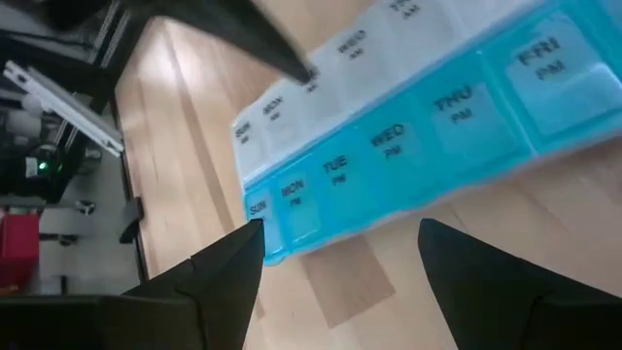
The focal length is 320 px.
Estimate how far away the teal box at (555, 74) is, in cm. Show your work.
Physical size ≈ 4.2 cm
Edges: (526, 21), (592, 140)
Size in pixels = √((592 - 526)² + (140 - 21)²) = 136 px
Depth = focal length × physical size / size in pixels = 320 × 4.2 / 136 = 9.9 cm
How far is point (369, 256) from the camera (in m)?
0.161
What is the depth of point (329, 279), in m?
0.175
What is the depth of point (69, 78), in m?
0.396
